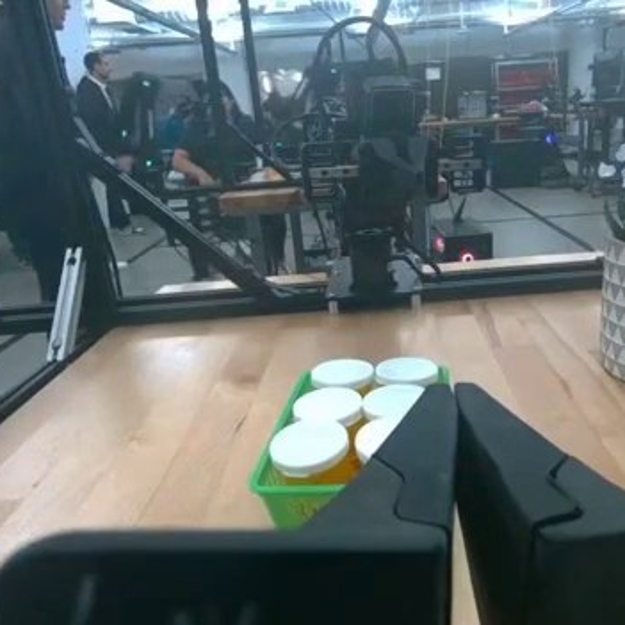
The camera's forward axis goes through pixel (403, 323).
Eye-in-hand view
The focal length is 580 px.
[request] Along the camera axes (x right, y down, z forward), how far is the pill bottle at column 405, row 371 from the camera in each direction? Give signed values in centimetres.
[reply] 0.3, 3.7, 41.2
